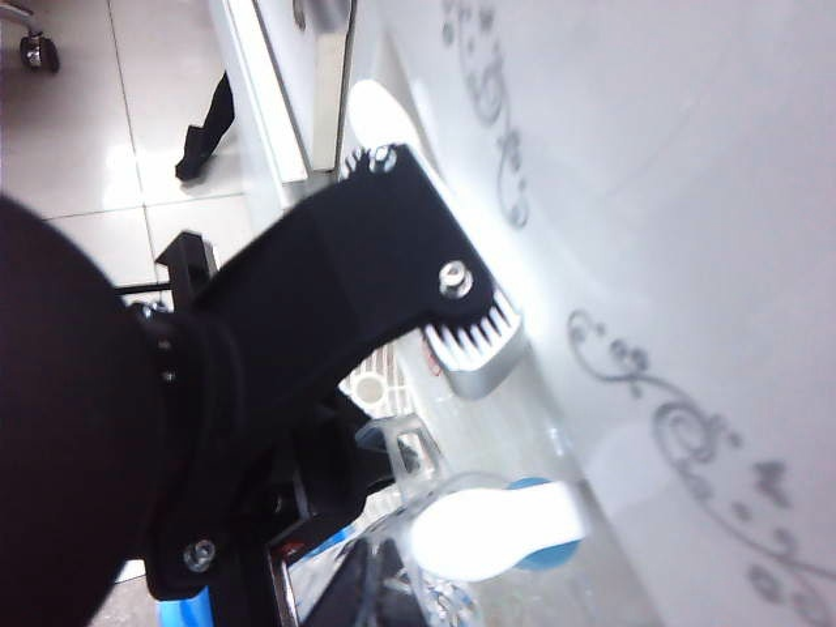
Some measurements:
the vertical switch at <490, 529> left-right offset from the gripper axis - right 24 millimetres
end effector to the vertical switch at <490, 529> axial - 34 millimetres
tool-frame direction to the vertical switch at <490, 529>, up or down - down
